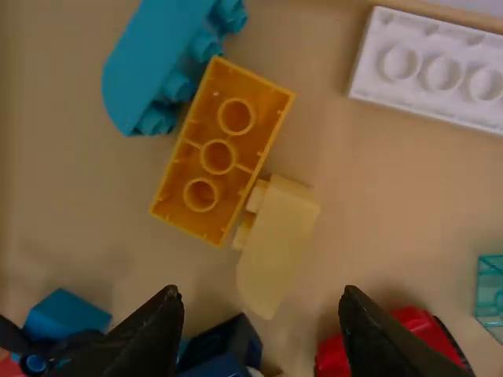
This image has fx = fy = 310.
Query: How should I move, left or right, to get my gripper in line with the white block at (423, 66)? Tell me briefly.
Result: The white block at (423, 66)? right.
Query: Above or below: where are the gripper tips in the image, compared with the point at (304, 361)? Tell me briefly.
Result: In the image, the gripper tips are above the point at (304, 361).
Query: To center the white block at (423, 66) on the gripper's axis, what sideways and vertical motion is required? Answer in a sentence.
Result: It's 0.062 m right and 0.065 m up in the gripper's frame.
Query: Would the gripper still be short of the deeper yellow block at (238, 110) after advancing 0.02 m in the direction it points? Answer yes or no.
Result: yes
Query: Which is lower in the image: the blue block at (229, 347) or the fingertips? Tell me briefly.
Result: The blue block at (229, 347) is lower in the image.
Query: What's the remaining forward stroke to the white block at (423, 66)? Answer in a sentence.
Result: I'd say 0.053 m.
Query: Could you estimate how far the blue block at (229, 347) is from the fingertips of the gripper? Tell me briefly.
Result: approx 0.048 m
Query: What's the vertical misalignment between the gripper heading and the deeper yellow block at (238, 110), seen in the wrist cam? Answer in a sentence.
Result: It's 0.050 m up.
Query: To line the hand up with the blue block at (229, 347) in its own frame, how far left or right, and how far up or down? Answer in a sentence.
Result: To line the gripper up with the blue block at (229, 347) in its own frame, it should move 0.012 m left and 0.043 m down.
